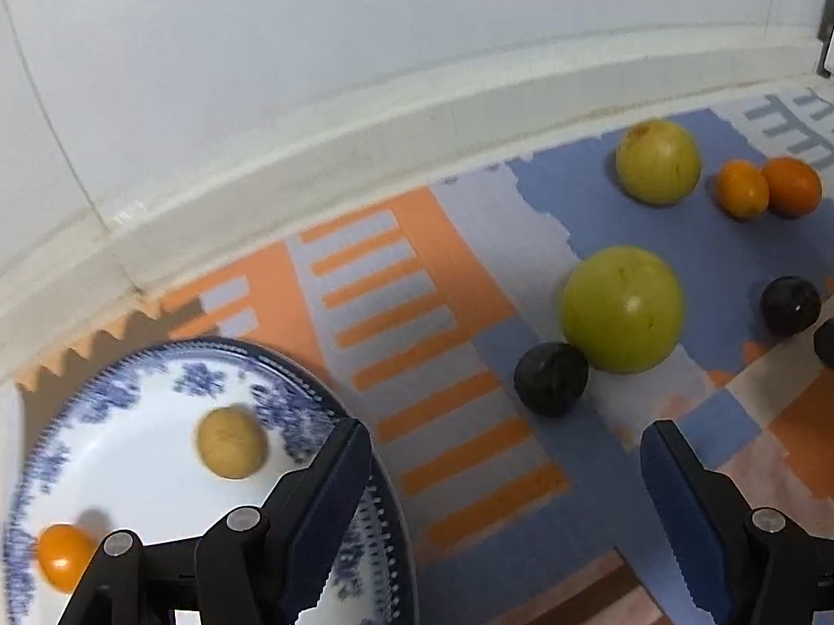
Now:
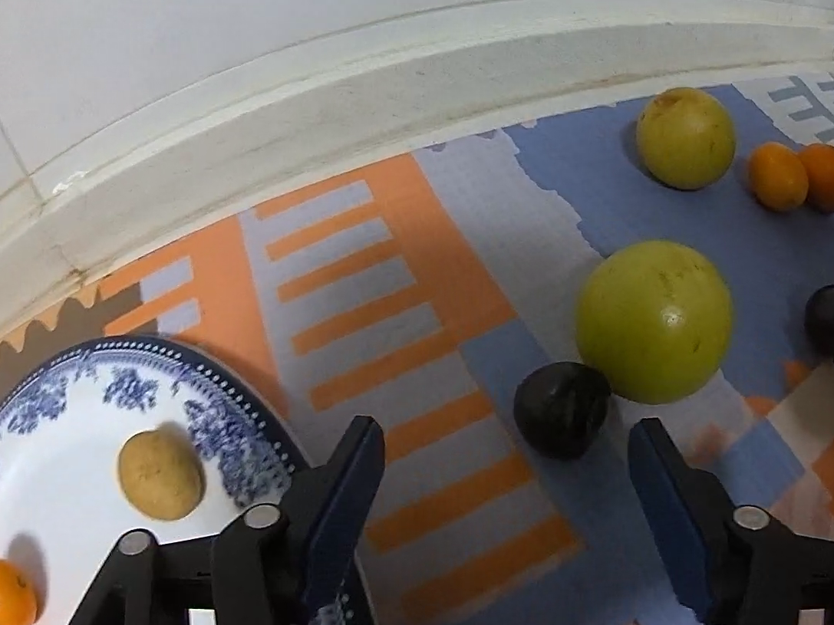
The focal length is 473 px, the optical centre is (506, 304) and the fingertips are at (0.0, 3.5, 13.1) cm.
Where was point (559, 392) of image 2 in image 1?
[546, 365]
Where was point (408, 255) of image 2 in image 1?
[429, 269]
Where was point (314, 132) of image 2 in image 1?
[346, 170]
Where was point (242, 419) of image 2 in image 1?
[302, 395]
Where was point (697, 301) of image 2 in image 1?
[648, 289]
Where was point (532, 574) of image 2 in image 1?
[531, 508]
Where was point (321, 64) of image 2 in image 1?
[348, 112]
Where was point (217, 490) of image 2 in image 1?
[279, 452]
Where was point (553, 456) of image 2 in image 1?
[545, 416]
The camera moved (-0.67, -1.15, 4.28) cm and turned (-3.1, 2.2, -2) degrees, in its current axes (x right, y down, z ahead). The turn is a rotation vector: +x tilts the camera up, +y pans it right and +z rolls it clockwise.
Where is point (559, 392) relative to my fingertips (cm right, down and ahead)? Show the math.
In image 1: (546, 365)
Lens distortion: small
With the camera's turn undone = (546, 365) rotated by (3.1, -2.2, 2) degrees = (526, 340)
Disparity in y = 340 − 392 = -52 px
Pixels from centre = 340 − 304 = 36 px
Depth = (focal length × move down − pixels from centre × move ahead) ÷ disparity = (473 × (-1.15) − 36 × 4.28) ÷ (-52) = (-543.95 − 154.08) ÷ (-52) = -698.03 ÷ (-52) = 13.4 cm
Right of the camera = (x − centre x) × depth ÷ focal length = (559 − 506) × 13.4 ÷ 473 = 1.5 cm
Down from the camera = (y − centre y) × depth ÷ focal length = (392 − 304) × 13.4 ÷ 473 = 2.5 cm
From the fingertips = (right, down, depth) − fingertips = (1.5, 2.5, 13.4) − (0.0, 3.5, 13.1) = (1.5, -1.0, 0.3) cm
If I closed now, would that point be between the fingertips? maybe
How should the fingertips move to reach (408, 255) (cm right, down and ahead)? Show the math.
In image 1: (429, 269)
Lens distortion: small
With the camera's turn undone = (429, 269) rotated by (3.1, -2.2, 2) degrees = (411, 240)
Disparity in y = 240 − 255 = -15 px
Pixels from centre = 240 − 304 = -64 px
Depth = (focal length × move down − pixels from centre × move ahead) ÷ disparity = (473 × (-1.15) − (-64) × 4.28) ÷ (-15) = (-543.95 − (-273.92)) ÷ (-15) = -270.03 ÷ (-15) = 18.0 cm
Right of the camera = (x − centre x) × depth ÷ focal length = (408 − 506) × 18.0 ÷ 473 = -3.7 cm
Down from the camera = (y − centre y) × depth ÷ focal length = (255 − 304) × 18.0 ÷ 473 = -1.9 cm
From the fingertips = (right, down, depth) − fingertips = (-3.7, -1.9, 18.0) − (0.0, 3.5, 13.1) = (-3.7, -5.4, 4.9) cm
If I closed now, would that point be between the fingertips? no
